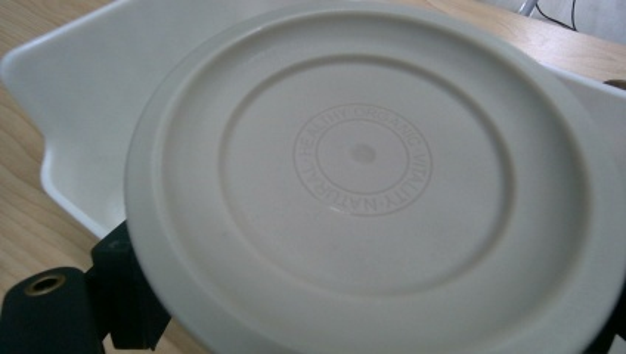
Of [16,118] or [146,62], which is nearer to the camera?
[146,62]

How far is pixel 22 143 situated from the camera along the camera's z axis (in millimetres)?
212

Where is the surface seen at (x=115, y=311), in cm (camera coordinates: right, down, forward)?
(-3.9, 2.7, 6.4)

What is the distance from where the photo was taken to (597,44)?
30.0 centimetres

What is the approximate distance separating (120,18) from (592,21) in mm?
2082

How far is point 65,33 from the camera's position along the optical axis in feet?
0.43

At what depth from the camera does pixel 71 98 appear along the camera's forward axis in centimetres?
14.3

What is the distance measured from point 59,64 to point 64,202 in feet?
0.19

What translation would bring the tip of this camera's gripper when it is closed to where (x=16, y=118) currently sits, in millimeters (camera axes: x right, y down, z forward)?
(-217, -47, 112)

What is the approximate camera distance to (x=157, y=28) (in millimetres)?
165

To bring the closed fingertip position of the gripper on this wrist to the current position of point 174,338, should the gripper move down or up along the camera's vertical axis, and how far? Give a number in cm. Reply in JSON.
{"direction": "down", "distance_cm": 6.8}

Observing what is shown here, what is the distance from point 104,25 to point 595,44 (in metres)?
0.40

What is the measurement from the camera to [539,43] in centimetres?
30.0

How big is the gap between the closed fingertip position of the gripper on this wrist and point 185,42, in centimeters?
13.6

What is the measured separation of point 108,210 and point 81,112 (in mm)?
55

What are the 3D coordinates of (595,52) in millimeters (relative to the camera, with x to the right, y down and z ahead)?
(260, -114, 293)

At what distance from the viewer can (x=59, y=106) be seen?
0.459ft

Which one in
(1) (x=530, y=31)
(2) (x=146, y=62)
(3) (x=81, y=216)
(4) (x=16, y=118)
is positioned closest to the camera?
(3) (x=81, y=216)

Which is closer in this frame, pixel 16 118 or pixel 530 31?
pixel 16 118

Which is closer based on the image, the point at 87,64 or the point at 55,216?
the point at 87,64

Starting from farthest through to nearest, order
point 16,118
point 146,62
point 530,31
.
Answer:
point 530,31, point 16,118, point 146,62

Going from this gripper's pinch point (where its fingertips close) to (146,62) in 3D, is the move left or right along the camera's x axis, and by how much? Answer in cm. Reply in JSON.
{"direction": "left", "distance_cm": 9.6}

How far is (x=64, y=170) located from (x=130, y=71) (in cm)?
5.7

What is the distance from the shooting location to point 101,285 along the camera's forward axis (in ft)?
0.20

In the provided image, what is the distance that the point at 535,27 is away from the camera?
316mm

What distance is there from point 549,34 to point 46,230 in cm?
43.5

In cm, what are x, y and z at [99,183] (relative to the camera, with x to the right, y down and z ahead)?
(-11.2, 0.4, 16.8)
